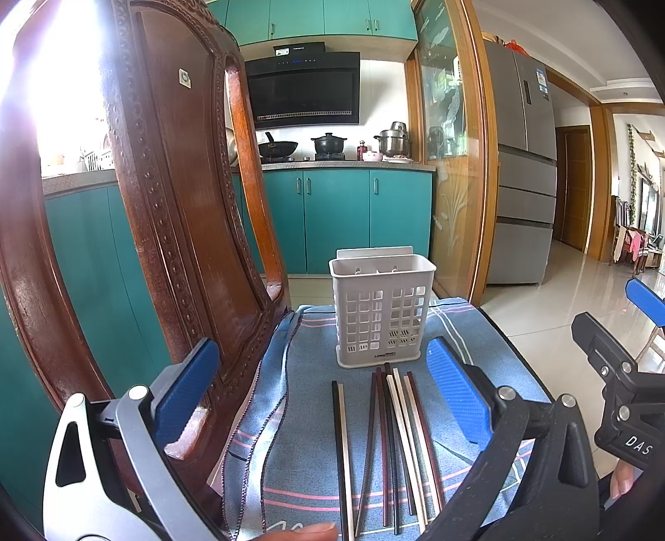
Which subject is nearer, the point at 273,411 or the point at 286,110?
the point at 273,411

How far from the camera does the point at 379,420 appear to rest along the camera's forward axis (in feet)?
1.03

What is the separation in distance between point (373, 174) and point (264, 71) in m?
1.22

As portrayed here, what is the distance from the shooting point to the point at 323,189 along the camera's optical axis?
167.8cm

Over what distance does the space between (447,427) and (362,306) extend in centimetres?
23.7

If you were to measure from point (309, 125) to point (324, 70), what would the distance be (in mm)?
508

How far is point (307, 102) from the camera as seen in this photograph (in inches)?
69.03

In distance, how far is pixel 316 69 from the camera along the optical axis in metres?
1.53

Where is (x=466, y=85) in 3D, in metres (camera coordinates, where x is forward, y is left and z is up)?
(0.918, -0.757, 0.960)

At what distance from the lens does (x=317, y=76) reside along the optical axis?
5.176 ft

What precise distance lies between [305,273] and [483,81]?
1708mm

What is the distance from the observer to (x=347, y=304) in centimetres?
40.2

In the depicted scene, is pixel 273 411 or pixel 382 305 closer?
pixel 273 411

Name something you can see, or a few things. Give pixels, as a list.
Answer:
- chair (174,199)

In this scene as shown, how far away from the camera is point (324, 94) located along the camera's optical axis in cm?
169.7

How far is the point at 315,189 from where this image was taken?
5.515 feet

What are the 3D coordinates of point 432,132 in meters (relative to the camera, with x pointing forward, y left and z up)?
(1.556, -0.809, 0.993)

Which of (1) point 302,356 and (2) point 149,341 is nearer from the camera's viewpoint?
(1) point 302,356
